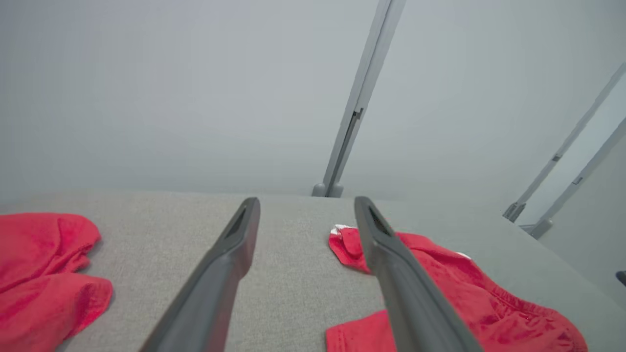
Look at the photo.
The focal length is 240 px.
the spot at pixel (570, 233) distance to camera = 92 cm
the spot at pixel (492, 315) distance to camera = 26 cm
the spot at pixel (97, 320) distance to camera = 21 cm
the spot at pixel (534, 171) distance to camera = 105 cm
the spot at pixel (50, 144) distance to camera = 52 cm
